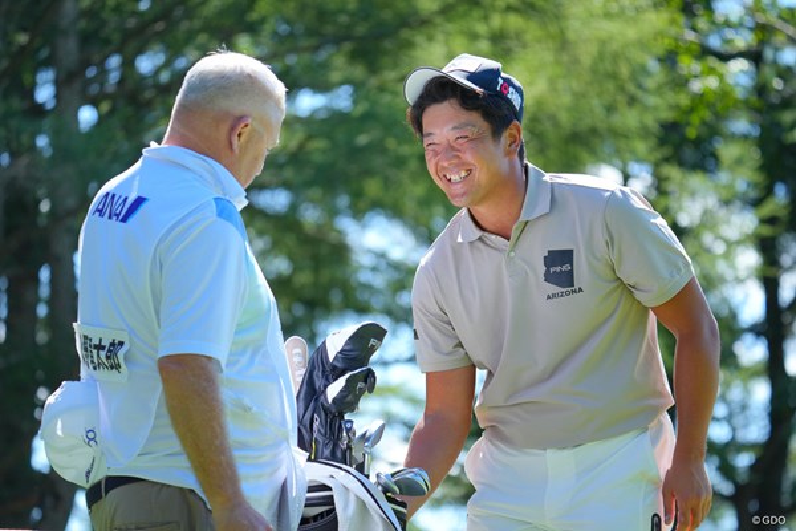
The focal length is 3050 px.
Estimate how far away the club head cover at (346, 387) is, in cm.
745.3
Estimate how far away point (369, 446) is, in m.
7.582
